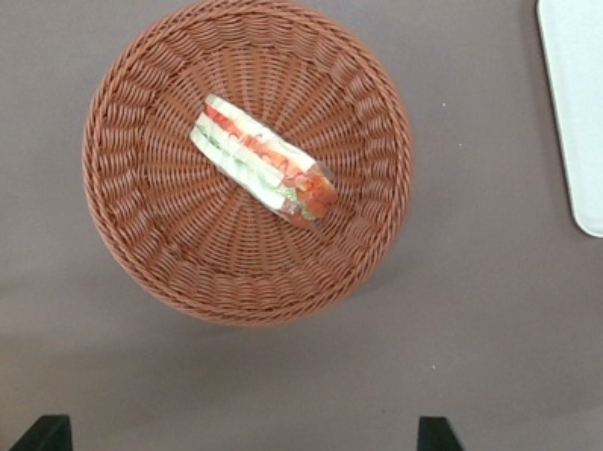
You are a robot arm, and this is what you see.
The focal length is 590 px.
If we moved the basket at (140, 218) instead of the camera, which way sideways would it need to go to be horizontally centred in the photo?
Right

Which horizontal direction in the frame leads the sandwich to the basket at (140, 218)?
Left

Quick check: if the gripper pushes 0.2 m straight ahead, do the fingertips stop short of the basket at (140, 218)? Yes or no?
Yes

